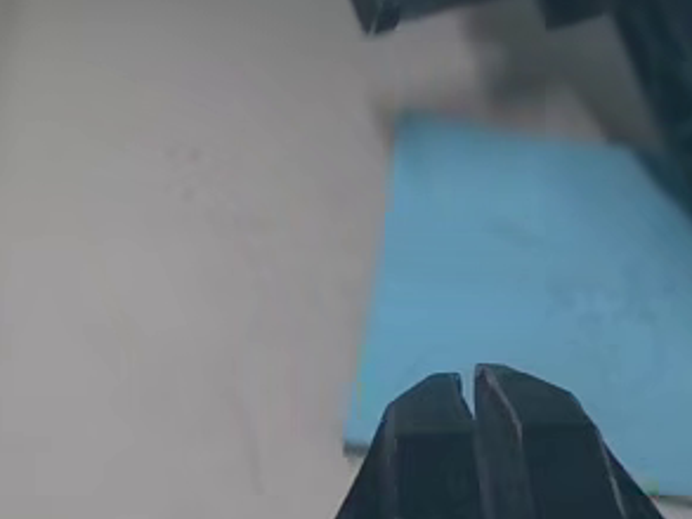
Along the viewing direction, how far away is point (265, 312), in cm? 14.6 centimetres
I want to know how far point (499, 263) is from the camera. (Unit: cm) 16.0 centimetres
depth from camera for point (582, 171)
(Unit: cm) 17.5 centimetres
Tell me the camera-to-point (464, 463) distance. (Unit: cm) 7.3 centimetres
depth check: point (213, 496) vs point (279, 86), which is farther point (279, 86)
